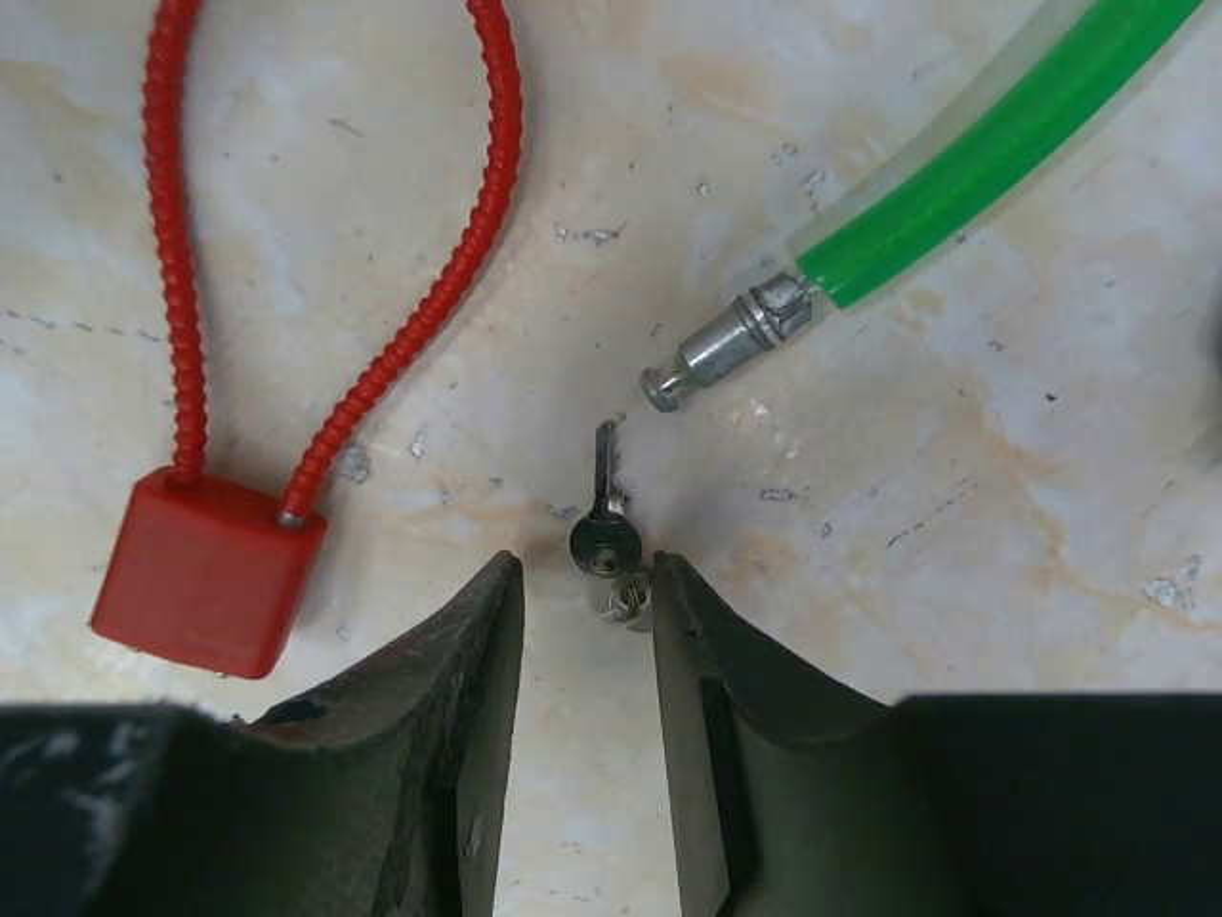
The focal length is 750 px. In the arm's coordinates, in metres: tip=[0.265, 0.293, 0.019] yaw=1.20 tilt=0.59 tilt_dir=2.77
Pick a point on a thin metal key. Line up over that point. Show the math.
Thin metal key: pixel (604, 543)
Where the gripper would land: (592, 562)
Gap right in the picture ≈ 0.003 m
Gap up in the picture ≈ 0.004 m
Picture right, in the arm's axes = (cos(yaw), sin(yaw)) = (cos(1.20), sin(1.20)) = (0.362, 0.932)
Picture up, in the arm's axes = (-sin(yaw), cos(yaw)) = (-0.932, 0.362)
Move = gap right × picture right + gap up × picture up = 0.003 × (0.362, 0.932) + 0.004 × (-0.932, 0.362) = (-0.003, 0.004) m
New position = tip + move = (0.265, 0.293) + (-0.003, 0.004) = (0.262, 0.297) m
Distance to move = √((-0.003)² + 0.004²) = 0.005 m
Already lined up (within 0.02 m)? 0.005 < 0.02, so yes
